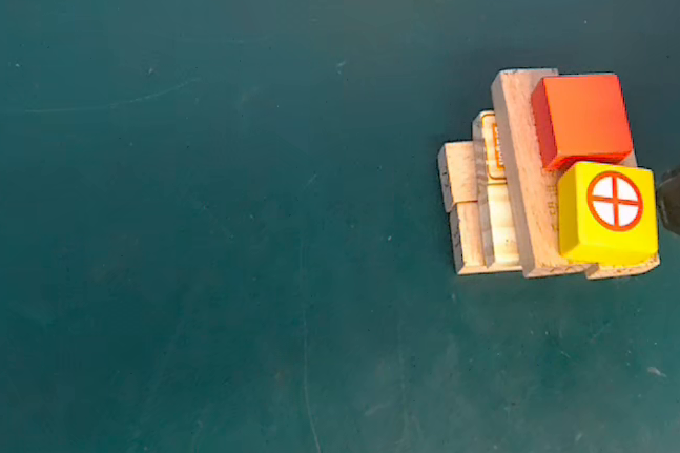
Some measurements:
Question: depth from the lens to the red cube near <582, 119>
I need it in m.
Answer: ~0.256 m.

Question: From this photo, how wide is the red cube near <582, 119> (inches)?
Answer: ~1.4 in.

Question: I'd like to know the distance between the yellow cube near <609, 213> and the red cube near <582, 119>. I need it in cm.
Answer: ~3.4 cm.

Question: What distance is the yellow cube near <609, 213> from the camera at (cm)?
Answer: ~24.1 cm.

